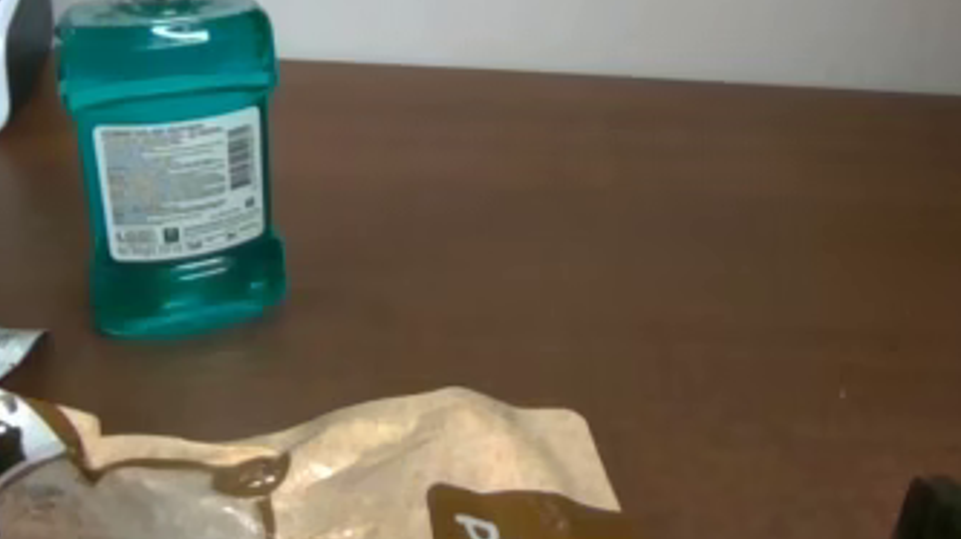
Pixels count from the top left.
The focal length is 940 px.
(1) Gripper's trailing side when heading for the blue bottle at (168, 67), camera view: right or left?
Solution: Right.
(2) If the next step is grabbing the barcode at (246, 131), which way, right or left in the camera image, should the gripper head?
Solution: Left.
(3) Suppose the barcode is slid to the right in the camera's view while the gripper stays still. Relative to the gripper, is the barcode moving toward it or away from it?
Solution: Toward it.
